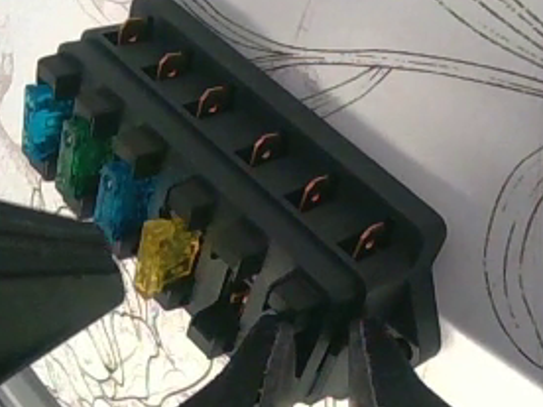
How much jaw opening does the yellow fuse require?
1.1 centimetres
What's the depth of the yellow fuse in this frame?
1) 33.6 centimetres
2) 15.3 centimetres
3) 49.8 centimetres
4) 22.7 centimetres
2) 15.3 centimetres
